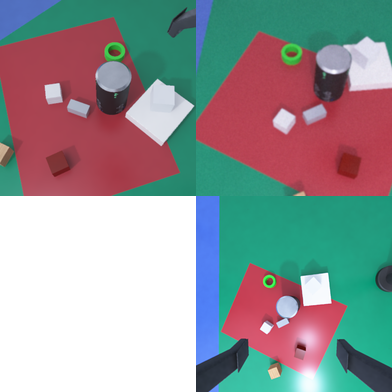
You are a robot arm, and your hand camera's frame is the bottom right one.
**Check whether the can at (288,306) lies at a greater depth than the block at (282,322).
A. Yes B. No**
B

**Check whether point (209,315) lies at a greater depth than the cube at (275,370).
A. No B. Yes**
B

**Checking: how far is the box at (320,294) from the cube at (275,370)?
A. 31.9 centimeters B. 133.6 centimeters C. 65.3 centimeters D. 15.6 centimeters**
A

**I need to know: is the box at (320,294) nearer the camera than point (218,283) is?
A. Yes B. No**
A

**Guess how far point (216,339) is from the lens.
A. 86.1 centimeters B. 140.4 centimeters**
B

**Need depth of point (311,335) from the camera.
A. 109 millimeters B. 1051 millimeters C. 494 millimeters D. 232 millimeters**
C

